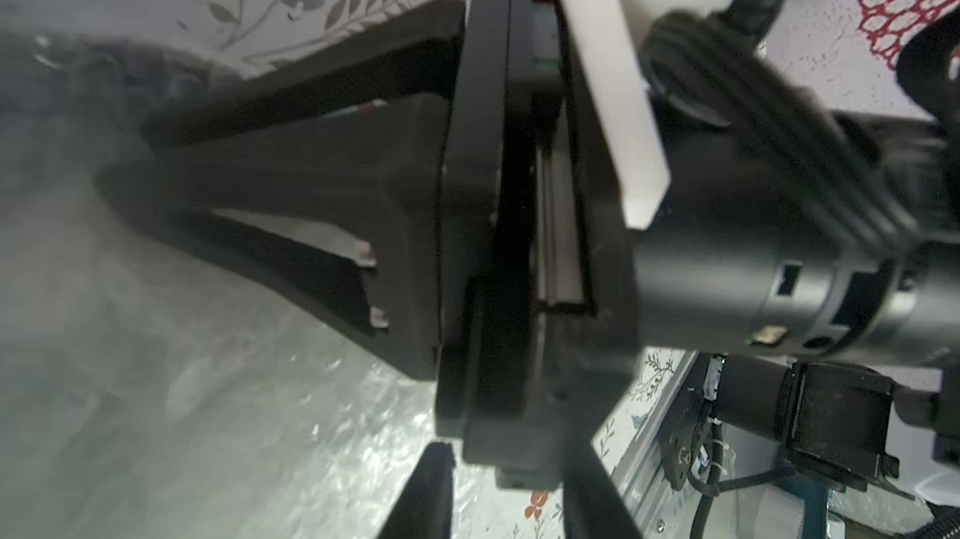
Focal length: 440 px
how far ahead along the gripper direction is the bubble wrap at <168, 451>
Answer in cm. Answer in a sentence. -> Measured along the approach axis, the fingertips are short of the bubble wrap at <168, 451> by 1.2cm.
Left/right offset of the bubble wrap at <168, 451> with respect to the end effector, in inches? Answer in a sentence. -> The lateral shift required before the jaws line up with the bubble wrap at <168, 451> is 3.6in to the left.
